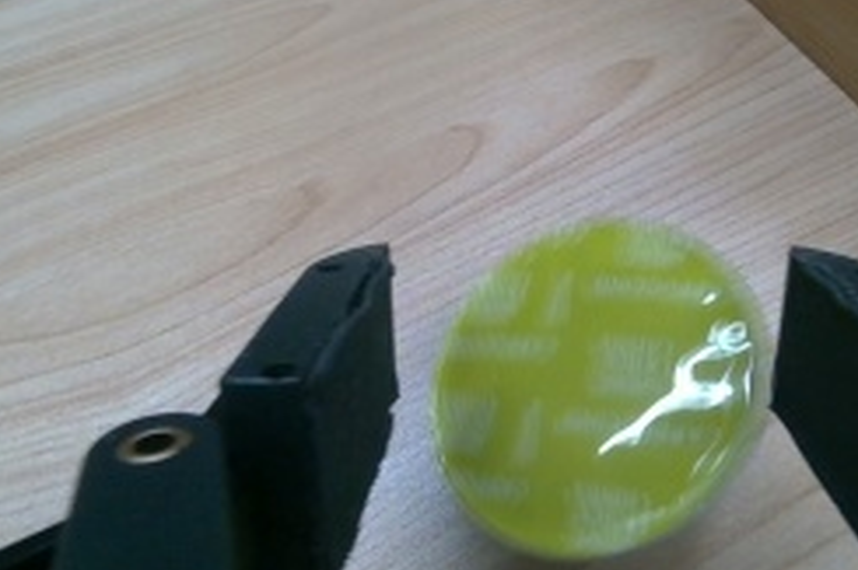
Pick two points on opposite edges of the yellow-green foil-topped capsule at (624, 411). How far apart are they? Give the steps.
Actual size: about 4.3 cm
Opposite edges: (475, 290), (716, 486)
Size in pixels = sqrt((716 - 475)^2 + (486 - 290)^2) = 311 px
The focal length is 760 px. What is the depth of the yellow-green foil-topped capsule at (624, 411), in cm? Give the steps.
Depth = focal length * actual size / size in pixels = 760 * 4.3 / 311 = 10.5 cm
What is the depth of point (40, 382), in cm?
15.7
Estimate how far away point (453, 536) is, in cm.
13.9
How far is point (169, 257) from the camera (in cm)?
17.3
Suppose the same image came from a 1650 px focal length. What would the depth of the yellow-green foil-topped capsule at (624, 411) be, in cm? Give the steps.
Depth = focal length * actual size / size in pixels = 1650 * 4.3 / 311 = 22.8 cm
